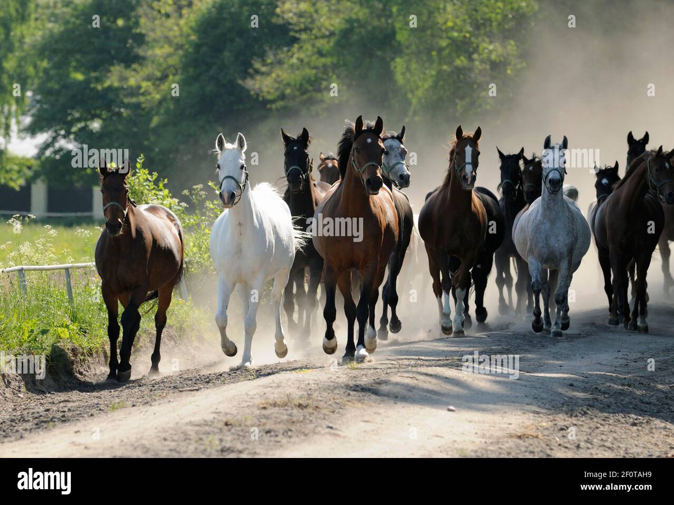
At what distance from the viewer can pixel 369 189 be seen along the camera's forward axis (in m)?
9.69

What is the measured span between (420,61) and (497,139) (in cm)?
431

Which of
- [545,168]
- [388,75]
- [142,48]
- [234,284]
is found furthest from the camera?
[142,48]

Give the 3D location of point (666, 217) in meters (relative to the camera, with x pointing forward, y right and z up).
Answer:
(18.14, 6.55, 0.70)

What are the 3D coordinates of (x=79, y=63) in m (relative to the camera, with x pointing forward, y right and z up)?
(52.24, -14.79, 10.86)

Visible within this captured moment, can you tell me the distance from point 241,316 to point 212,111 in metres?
30.7

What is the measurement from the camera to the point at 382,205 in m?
10.8

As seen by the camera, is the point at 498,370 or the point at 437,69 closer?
the point at 498,370

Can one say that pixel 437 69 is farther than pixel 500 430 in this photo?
Yes

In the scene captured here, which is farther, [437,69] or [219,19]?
[219,19]

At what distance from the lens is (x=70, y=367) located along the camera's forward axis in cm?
1107

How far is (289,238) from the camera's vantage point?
11889 millimetres

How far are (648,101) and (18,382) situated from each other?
89.7ft

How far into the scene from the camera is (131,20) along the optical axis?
54.0m

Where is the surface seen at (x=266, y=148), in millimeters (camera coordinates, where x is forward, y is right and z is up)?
(43398, -3371, 4969)

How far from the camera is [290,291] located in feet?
45.8

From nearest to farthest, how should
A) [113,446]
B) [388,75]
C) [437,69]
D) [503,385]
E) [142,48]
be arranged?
[113,446] → [503,385] → [437,69] → [388,75] → [142,48]

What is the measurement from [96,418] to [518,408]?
3.68 m

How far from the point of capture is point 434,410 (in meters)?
7.64

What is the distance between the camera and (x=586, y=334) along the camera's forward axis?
13689 mm

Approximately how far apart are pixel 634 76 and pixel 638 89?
18.2 inches

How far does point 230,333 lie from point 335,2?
113ft

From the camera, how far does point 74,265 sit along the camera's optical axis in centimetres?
1284
